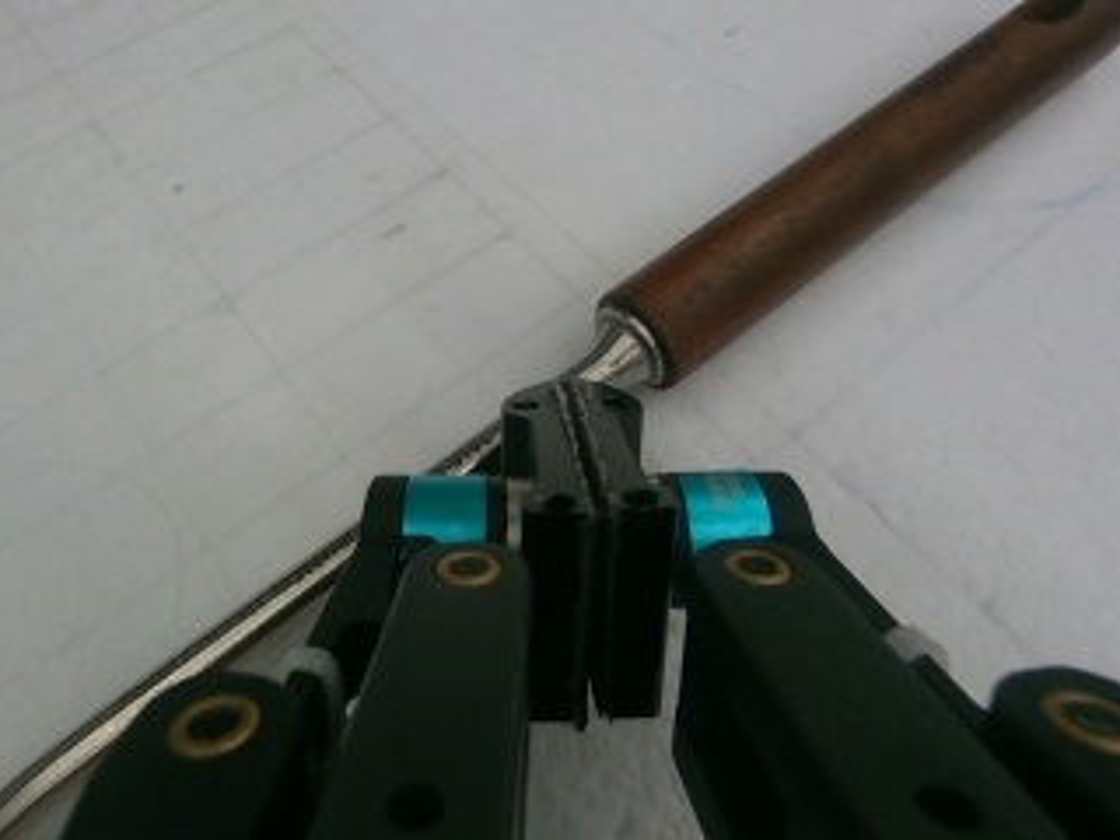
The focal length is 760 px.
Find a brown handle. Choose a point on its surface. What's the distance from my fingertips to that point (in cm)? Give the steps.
Where the fingertips would meet: at (545, 463), depth: about 11.2 cm
Brown handle: at (726, 274), depth: about 11.5 cm
Ahead = object depth - fingertip depth = 11.5 - 11.2 = 0.3 cm
Right of the fingertips: about 2.8 cm
Down from the fingertips: about -2.8 cm
Distance = sqrt(ahead^2 + right^2 + down^2) = sqrt(0.3^2 + 2.8^2 + (-2.8)^2) = 4.0 cm
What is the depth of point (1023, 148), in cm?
14.3
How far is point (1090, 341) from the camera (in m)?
0.122
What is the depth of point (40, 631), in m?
0.106
